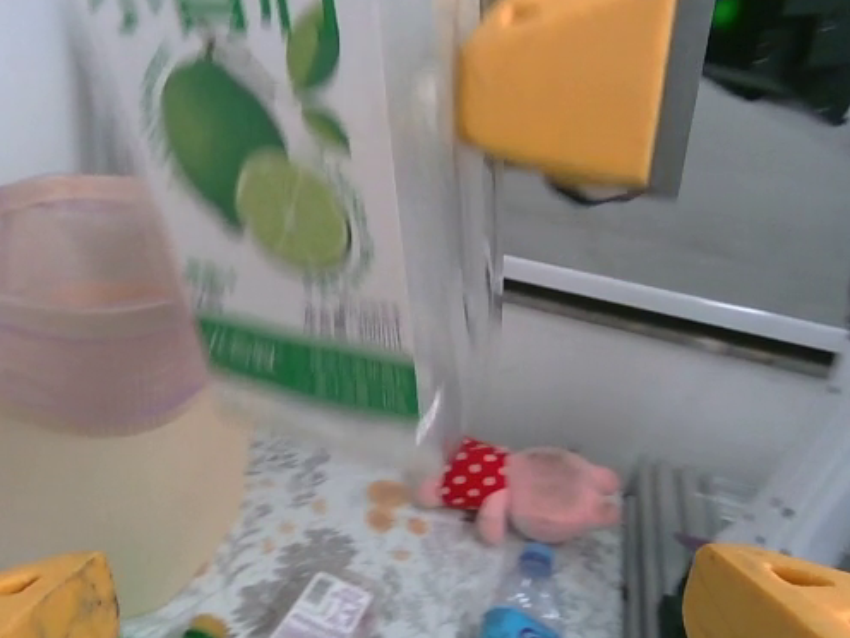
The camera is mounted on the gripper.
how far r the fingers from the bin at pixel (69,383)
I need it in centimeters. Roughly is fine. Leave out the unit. 39
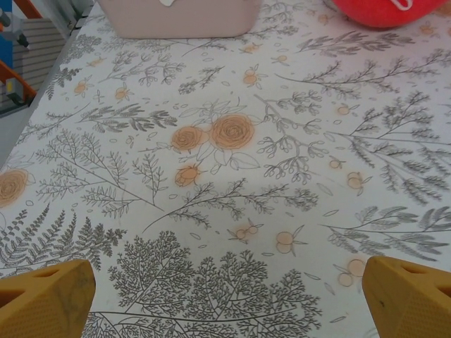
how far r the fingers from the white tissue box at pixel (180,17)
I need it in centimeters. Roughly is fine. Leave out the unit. 29
